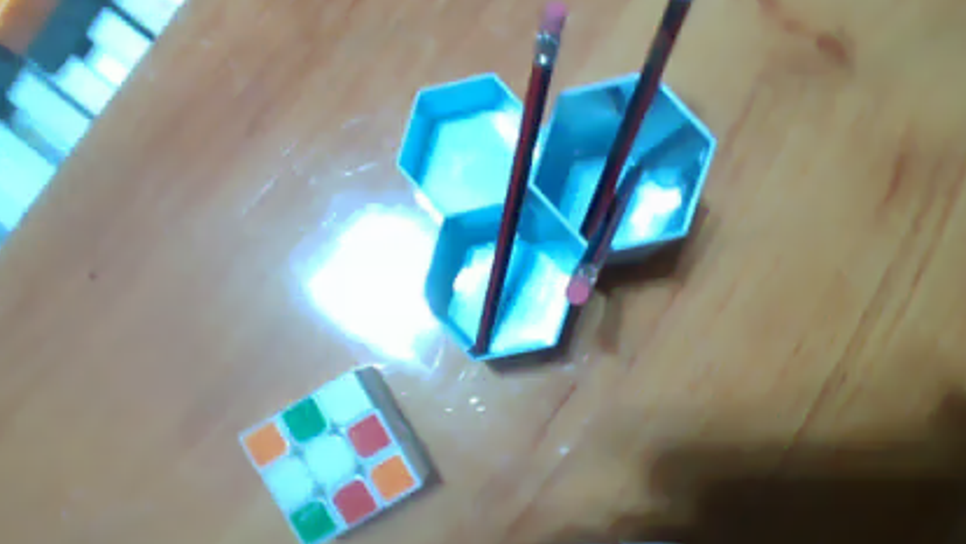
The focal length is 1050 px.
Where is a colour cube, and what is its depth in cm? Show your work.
Location: (334, 451)
Edge pixels: (272, 495), (402, 421)
Span in the image = sqrt((402 - 272)**2 + (495 - 421)**2) = 150 px
Actual span ~ 6.1 cm
Depth = focal length * actual span / span in the image = 1050 * 6.1 / 150 = 42.7 cm
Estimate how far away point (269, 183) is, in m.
0.47
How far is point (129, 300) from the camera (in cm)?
47.3
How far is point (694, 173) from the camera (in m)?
0.38
